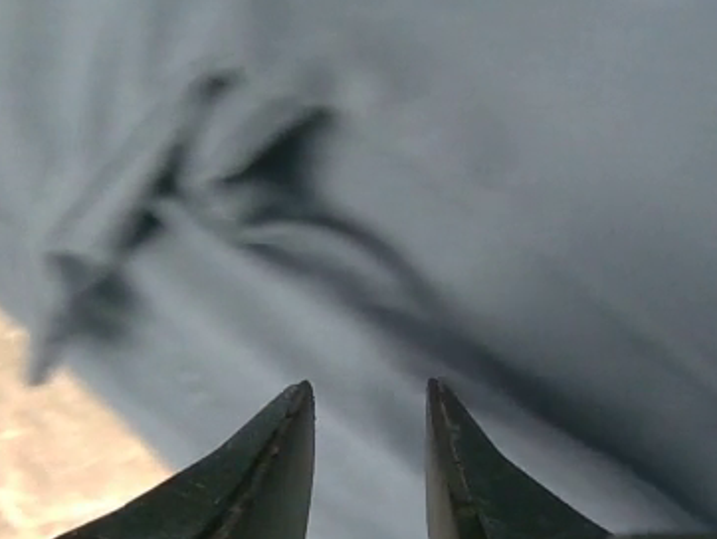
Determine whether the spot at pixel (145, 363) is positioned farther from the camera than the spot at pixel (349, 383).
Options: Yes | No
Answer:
Yes
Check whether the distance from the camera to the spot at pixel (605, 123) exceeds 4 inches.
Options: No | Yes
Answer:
Yes
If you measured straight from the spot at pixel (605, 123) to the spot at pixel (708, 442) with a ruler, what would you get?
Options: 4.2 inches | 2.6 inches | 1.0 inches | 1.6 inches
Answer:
2.6 inches
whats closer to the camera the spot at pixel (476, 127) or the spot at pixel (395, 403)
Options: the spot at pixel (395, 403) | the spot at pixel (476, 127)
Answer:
the spot at pixel (476, 127)
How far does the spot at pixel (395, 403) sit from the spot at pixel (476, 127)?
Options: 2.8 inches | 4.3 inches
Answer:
2.8 inches
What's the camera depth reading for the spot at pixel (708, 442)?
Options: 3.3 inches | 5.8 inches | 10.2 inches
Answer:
5.8 inches
